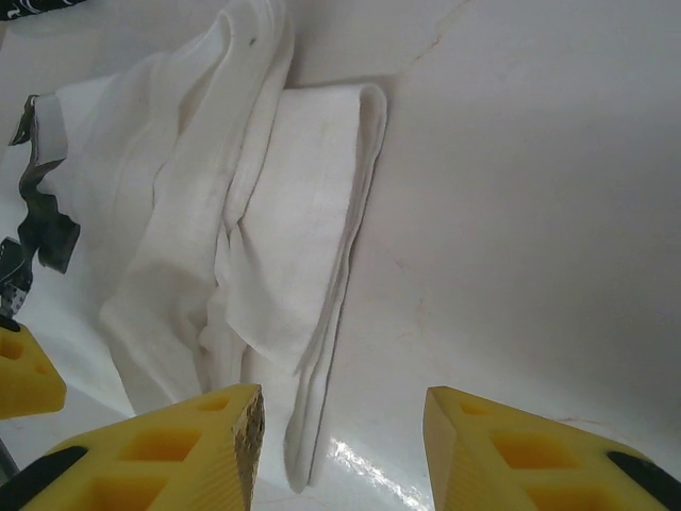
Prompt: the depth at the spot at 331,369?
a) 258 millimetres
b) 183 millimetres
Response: b)

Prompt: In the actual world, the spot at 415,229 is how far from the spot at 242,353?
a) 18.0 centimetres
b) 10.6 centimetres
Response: b)

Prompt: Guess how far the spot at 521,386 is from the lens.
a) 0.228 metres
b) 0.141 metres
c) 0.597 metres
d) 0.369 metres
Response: b)

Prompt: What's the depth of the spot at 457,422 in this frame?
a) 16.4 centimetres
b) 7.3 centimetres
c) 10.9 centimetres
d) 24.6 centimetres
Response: b)

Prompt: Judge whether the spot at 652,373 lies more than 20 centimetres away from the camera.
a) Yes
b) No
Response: b)

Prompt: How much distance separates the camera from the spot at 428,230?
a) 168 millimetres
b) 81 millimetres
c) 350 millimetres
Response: a)

